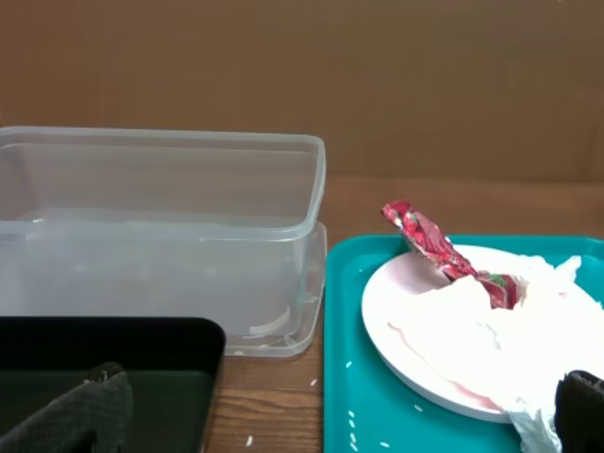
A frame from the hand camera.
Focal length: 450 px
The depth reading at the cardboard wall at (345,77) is 55 centimetres.
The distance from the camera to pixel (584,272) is 40 centimetres.
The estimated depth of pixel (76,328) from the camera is 30 centimetres.
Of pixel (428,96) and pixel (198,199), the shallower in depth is pixel (198,199).
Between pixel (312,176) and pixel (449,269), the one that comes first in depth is pixel (449,269).
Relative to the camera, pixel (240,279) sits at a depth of 29 centimetres.
